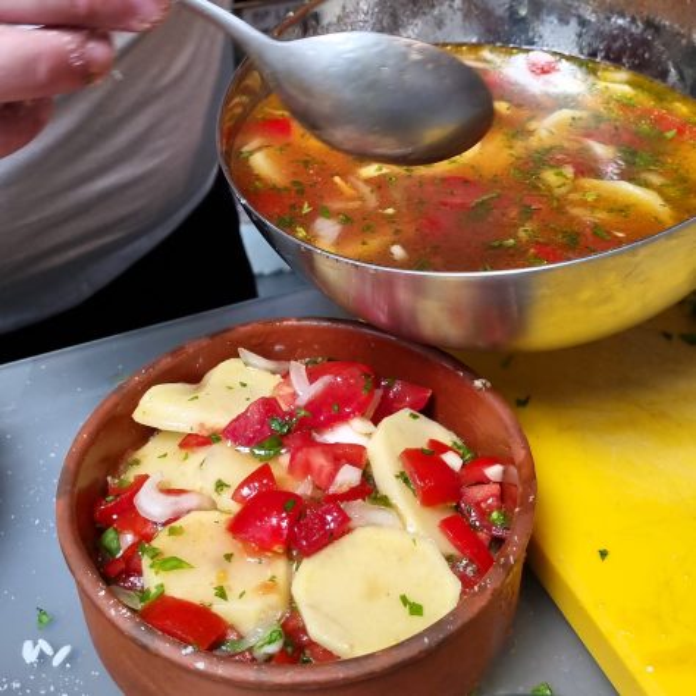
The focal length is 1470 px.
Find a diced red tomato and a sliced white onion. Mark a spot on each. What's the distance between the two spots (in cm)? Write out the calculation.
Diced red tomato: at (185, 621), depth ≈ 48.5 cm
Sliced white onion: at (168, 502), depth ≈ 52.9 cm
Difference in the image plane ≈ 3.6 cm
Depth difference = 52.9 - 48.5 = 4.4 cm
Straight-line distance = sqrt(difference in the image plane^2 + depth difference^2) = sqrt(3.6^2 + 4.4^2) = 5.7 cm
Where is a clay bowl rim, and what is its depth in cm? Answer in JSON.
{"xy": [263, 670], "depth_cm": 46.0}
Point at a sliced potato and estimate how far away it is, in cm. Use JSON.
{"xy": [201, 467], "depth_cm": 54.3}
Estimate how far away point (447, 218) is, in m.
0.610
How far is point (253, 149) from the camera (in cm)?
65.8
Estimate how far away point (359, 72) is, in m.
0.555
